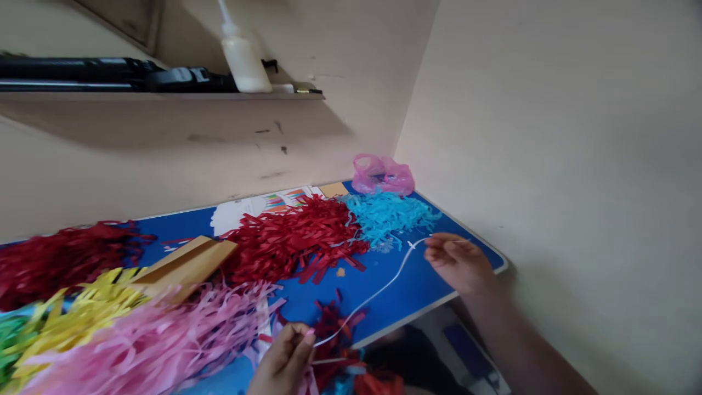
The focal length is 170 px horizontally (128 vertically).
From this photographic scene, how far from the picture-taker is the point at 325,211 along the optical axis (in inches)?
20.67

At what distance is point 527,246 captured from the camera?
50.2 cm

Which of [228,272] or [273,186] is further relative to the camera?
[273,186]

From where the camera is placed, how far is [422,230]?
1.743ft

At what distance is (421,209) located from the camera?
21.05 inches

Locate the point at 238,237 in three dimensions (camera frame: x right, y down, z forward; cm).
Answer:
(-31.8, 14.5, 47.0)

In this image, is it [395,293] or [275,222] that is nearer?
[395,293]

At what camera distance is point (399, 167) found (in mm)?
641

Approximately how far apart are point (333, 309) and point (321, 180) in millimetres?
546

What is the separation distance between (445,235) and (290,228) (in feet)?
1.249

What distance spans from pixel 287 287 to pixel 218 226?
1.068 feet

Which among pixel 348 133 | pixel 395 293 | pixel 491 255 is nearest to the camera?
pixel 395 293

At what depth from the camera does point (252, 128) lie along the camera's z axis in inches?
17.89

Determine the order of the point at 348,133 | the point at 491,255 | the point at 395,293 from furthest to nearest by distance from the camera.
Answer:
the point at 348,133, the point at 491,255, the point at 395,293

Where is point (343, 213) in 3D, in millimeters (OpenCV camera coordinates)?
(-37, 69, 556)

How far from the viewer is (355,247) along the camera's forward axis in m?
0.465

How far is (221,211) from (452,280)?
669 mm

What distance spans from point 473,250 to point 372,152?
55.1 centimetres

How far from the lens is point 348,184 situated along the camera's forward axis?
27.52 inches

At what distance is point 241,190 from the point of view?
0.605 m

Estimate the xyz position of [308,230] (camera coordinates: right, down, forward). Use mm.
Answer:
(-128, 119, 475)

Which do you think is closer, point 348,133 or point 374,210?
point 374,210

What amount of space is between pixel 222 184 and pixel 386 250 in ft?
1.884
